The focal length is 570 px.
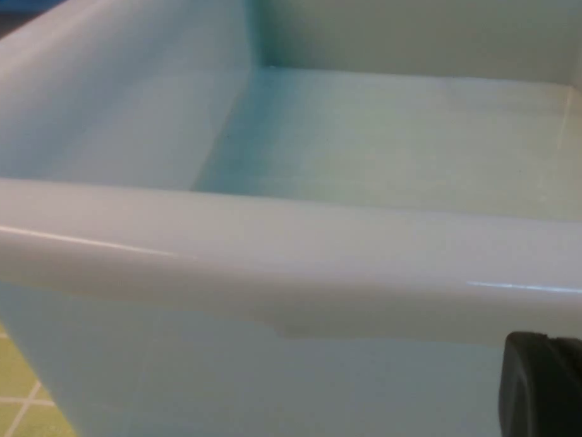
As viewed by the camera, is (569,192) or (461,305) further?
(569,192)

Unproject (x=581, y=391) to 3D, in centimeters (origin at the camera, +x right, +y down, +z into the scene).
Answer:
(4.7, 2.8, 8.9)

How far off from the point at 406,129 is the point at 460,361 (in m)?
0.349

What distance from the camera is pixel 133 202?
0.469 feet

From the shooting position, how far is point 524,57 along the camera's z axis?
53.0 cm

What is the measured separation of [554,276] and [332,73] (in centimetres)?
48.1

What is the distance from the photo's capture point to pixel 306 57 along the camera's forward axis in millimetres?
562

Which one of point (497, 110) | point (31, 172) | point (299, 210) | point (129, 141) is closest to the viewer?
point (299, 210)

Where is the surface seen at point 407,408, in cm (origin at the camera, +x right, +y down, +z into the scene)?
(3.7, 6.0, 17.8)

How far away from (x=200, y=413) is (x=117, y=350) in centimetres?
4.0

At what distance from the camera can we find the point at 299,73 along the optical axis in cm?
57.2

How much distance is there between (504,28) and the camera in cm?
51.9

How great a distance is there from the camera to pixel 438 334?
0.123 meters

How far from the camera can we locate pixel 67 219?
0.456 ft

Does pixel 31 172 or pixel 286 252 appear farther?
pixel 31 172

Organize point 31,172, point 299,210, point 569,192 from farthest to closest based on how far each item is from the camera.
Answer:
1. point 569,192
2. point 31,172
3. point 299,210

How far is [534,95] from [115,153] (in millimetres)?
406

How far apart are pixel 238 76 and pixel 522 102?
0.859 feet

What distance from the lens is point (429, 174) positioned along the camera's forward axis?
1.398 ft

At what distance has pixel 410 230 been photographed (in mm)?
131

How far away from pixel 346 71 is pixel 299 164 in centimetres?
17.1

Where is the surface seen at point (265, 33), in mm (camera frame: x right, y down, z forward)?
(-24, -178, 555)

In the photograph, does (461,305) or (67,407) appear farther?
(67,407)
